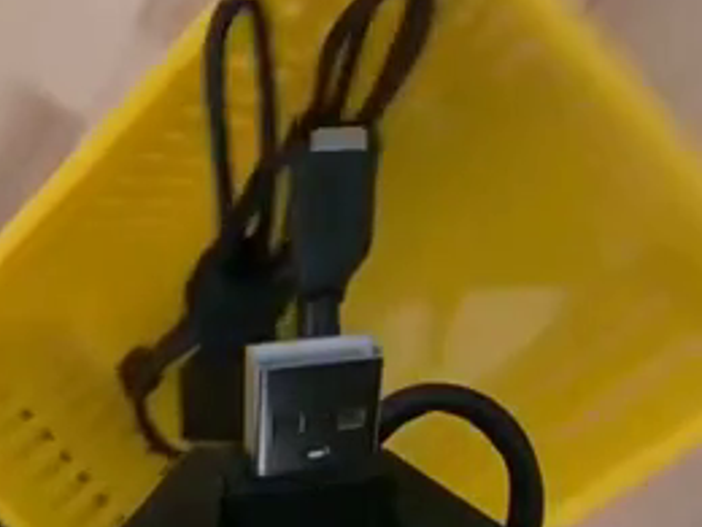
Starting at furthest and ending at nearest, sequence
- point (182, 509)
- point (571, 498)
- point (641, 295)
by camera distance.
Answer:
point (641, 295) > point (571, 498) > point (182, 509)

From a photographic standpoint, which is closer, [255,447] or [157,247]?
[255,447]

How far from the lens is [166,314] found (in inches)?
8.98

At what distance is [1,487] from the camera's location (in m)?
0.182

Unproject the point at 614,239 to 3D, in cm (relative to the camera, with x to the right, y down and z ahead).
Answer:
(6.0, -0.5, 21.6)

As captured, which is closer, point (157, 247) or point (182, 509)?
point (182, 509)

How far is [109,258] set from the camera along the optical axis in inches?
8.17

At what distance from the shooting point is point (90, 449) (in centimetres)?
21.0

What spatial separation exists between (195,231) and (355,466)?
0.135 m

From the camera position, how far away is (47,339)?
0.698 feet

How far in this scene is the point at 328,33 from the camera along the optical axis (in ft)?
0.567

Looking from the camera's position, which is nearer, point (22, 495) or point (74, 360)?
point (22, 495)

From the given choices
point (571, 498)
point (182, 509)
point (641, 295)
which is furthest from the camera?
point (641, 295)

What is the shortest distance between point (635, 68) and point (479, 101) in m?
0.036

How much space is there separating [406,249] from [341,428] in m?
0.138

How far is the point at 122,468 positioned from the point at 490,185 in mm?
115

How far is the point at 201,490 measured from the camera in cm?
8.9

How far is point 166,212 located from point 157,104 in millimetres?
46

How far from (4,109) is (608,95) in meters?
0.166

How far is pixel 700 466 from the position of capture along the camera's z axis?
0.235 meters

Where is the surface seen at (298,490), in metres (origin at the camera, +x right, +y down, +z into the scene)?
(-0.006, 0.023, 0.088)

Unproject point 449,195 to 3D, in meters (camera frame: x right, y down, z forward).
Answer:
(0.023, -0.016, 0.223)

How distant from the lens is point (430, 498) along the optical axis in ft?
0.295
